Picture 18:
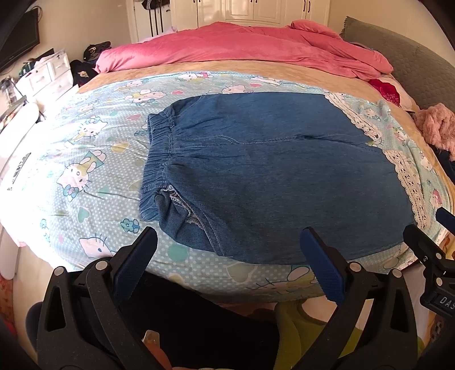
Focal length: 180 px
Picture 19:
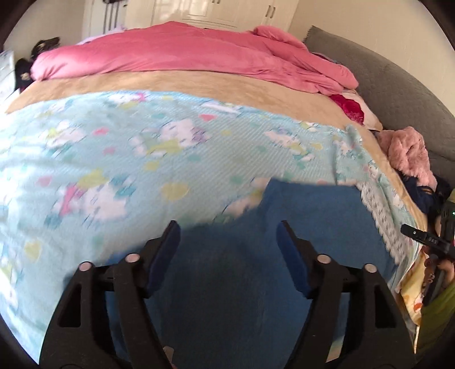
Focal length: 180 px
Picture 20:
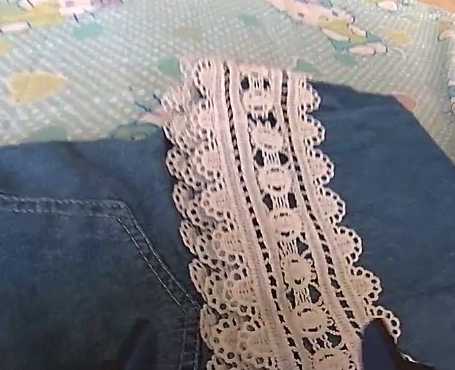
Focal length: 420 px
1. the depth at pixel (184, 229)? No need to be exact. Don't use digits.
One hundred sixty-one millimetres.
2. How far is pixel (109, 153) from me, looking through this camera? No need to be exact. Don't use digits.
One hundred seventy-seven millimetres.
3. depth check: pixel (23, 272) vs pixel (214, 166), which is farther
Pixel (214, 166).
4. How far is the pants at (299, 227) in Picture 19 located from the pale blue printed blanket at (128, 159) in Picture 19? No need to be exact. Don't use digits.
Two hundred fifty-three millimetres.
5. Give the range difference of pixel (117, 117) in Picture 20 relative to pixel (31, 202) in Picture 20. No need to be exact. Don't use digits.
Sixty-seven millimetres.
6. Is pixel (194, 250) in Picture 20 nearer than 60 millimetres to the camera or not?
No.
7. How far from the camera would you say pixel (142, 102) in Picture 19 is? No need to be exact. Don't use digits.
Three hundred twenty-two millimetres.
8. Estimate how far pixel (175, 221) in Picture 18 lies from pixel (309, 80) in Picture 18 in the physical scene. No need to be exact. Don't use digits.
Six hundred fifty-one millimetres.
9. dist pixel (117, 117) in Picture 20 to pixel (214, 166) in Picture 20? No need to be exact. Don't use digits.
Seventy-four millimetres.
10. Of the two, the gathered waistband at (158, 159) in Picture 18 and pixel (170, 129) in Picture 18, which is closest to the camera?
The gathered waistband at (158, 159) in Picture 18.
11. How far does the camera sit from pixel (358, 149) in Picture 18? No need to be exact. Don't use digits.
Two hundred fifty-six millimetres.
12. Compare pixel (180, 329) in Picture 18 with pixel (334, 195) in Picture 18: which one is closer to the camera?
Pixel (180, 329) in Picture 18.
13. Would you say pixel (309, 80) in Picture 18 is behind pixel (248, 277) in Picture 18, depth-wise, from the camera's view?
Yes.
